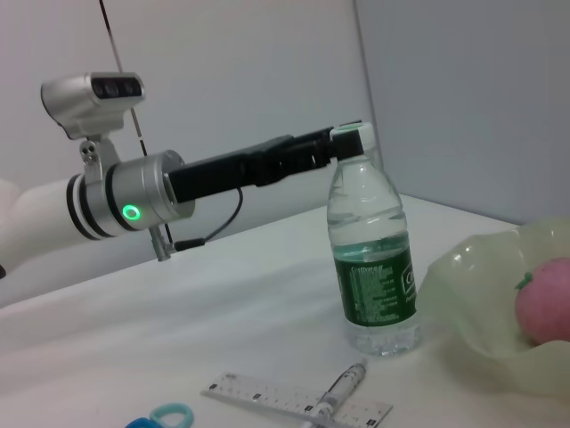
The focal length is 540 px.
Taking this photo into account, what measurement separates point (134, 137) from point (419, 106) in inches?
15.68

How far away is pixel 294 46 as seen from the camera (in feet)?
2.61

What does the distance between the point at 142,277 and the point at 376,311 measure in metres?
0.40

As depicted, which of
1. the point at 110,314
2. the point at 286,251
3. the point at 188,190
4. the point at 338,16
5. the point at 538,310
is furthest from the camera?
the point at 338,16

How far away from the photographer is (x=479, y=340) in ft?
1.30

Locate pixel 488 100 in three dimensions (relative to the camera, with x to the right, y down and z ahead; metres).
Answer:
(0.223, -0.129, 0.613)

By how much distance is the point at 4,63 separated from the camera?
27.21 inches

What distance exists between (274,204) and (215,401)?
1.548 feet

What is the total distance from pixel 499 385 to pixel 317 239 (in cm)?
38.0

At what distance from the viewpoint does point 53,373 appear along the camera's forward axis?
50.3 centimetres

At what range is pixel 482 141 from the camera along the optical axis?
641 millimetres

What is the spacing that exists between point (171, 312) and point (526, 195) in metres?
0.41

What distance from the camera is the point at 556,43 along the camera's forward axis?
0.51 meters

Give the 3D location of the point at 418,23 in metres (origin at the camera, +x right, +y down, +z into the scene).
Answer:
(0.160, -0.241, 0.685)

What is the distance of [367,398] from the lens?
1.239ft

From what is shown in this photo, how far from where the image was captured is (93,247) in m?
0.77

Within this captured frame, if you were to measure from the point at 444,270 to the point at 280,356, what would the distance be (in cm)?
15.2

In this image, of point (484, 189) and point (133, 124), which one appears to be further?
point (133, 124)

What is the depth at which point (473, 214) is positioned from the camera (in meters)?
0.69

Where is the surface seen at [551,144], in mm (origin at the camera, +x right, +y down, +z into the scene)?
(263, -72, 550)

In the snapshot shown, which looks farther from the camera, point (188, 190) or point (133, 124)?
point (133, 124)

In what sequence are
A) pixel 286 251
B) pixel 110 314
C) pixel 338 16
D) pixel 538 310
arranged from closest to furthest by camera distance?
pixel 538 310 < pixel 110 314 < pixel 286 251 < pixel 338 16
